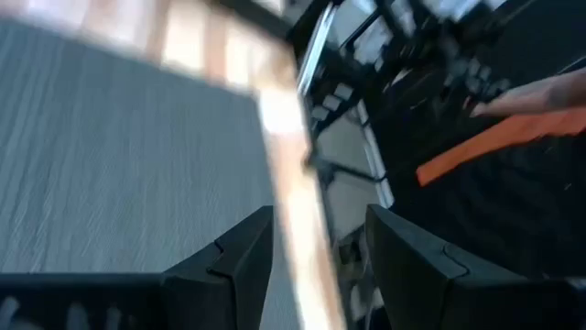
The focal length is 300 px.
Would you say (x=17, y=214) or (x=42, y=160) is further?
(x=42, y=160)

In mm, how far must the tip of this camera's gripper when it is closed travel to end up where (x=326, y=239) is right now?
300

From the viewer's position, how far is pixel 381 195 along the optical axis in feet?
7.25

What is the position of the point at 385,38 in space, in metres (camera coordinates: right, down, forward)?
(0.211, -0.303, 0.687)

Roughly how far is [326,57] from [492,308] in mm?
652

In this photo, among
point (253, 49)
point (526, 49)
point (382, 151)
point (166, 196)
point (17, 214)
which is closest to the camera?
point (17, 214)

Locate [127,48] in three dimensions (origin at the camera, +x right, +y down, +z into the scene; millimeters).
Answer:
(-199, -143, 349)

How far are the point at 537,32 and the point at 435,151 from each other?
2.705 ft

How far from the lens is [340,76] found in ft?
2.19

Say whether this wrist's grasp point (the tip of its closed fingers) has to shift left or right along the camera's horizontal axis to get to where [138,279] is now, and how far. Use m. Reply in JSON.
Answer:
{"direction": "left", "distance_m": 0.029}

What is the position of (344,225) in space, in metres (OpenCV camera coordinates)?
(0.069, 0.081, 0.416)

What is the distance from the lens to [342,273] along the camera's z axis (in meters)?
0.36

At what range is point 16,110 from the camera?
0.25 meters

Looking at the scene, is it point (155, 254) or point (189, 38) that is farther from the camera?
point (189, 38)

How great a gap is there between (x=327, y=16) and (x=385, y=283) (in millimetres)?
544

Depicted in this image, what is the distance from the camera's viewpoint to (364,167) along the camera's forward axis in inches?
88.50

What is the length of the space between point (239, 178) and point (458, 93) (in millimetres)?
445

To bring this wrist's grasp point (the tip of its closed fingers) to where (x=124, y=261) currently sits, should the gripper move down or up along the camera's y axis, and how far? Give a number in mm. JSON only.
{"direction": "down", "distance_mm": 58}

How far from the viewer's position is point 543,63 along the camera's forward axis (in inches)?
61.32

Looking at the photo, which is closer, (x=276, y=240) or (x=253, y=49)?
(x=276, y=240)

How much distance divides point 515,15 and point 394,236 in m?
2.25

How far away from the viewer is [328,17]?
53.6 cm

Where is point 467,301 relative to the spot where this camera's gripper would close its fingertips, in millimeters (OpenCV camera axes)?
(21, 5, -56)

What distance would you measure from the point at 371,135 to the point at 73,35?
228.3cm

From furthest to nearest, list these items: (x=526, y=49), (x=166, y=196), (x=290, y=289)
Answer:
(x=526, y=49), (x=290, y=289), (x=166, y=196)

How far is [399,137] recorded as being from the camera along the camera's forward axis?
2.21 meters

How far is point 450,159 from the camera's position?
1869 millimetres
